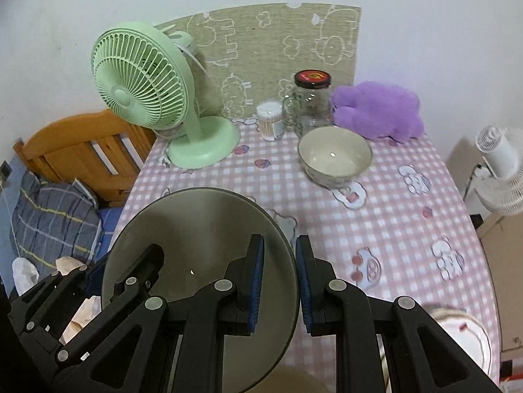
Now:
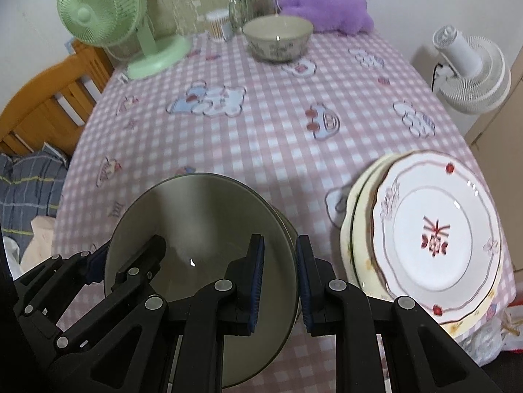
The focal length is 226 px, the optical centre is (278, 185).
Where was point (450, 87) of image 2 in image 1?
[485, 187]
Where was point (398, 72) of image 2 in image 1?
[441, 197]
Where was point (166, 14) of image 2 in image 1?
[213, 91]
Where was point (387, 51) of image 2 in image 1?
[433, 165]
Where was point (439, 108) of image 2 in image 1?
[472, 240]
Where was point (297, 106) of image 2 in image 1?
[345, 251]
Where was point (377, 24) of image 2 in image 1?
[425, 120]
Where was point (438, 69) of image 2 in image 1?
[476, 170]
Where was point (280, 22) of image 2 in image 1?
[336, 137]
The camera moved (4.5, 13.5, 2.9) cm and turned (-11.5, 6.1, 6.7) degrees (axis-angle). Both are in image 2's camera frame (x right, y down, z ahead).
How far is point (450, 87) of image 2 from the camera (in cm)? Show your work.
Match in image 1: (485, 187)
Lens distortion: too large to triangulate
Depth by eye: about 49.3 cm
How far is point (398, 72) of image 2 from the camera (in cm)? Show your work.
Match in image 1: (441, 197)
Lens distortion: too large to triangulate
Depth by eye: about 36.0 cm
